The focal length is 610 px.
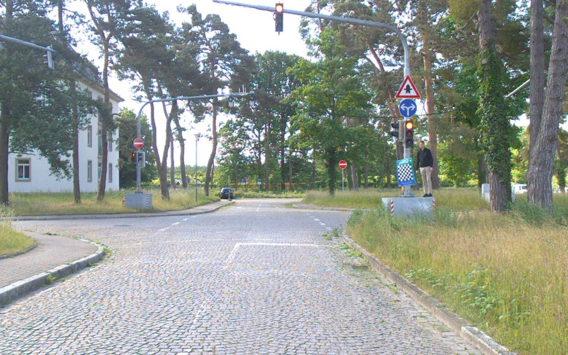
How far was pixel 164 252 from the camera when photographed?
1471 cm

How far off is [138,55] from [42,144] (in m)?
11.3

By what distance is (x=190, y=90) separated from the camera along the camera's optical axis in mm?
40879

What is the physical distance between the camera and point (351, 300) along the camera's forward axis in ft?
27.8

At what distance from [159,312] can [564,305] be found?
4.50 m

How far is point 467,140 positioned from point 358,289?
35647 mm

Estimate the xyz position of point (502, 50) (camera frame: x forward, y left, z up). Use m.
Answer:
(23.89, -8.56, 4.73)

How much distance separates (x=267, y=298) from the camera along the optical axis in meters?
8.41

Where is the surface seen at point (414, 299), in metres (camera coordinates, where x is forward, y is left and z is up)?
(8.97, -1.93, -1.72)

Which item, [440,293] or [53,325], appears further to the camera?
[440,293]

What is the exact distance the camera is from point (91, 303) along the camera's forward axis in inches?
325

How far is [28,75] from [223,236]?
67.7 ft

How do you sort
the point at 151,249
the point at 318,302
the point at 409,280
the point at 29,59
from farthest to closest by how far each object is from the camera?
the point at 29,59 > the point at 151,249 > the point at 409,280 > the point at 318,302

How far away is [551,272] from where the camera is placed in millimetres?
6409

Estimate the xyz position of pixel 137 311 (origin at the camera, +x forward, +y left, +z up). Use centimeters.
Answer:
(750, 182, -158)

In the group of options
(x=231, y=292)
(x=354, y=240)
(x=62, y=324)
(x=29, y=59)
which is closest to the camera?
(x=62, y=324)

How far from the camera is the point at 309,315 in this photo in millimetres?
7333

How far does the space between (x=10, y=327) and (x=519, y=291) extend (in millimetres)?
5980

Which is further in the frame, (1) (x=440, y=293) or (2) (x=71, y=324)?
(1) (x=440, y=293)

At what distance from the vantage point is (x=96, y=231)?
22485mm

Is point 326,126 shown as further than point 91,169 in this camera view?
No

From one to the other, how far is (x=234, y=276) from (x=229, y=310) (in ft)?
9.46

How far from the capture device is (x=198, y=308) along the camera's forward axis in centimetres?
758
